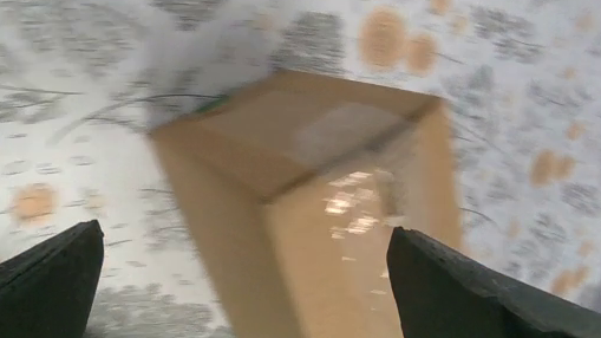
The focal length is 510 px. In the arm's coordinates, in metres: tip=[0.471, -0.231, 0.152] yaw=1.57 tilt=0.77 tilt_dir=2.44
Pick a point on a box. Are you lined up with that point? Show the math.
Box: pixel (307, 164)
Going straight down, the gripper lands at: (107, 142)
Error right in the image ≈ 0.044 m
Error up in the image ≈ 0.009 m (measured parallel to the ground, though from here the point appears below the landing spot)
Image right, in the arm's axes = (cos(yaw), sin(yaw)) = (cos(1.57), sin(1.57)) = (0.001, 1.000)
Image up, in the arm's axes = (-sin(yaw), cos(yaw)) = (-1.000, 0.001)
Move = error right · image right + error up · image up = 0.044 · (0.001, 1.000) + 0.009 · (-1.000, 0.001) = (-0.009, 0.044) m
Goal = tip + move = (0.471, -0.231) + (-0.009, 0.044) = (0.462, -0.187) m
Length of the move = √((-0.009)² + 0.044²) = 0.045 m
Lined up (within 0.02 m)? 0.045 ≥ 0.02, so no
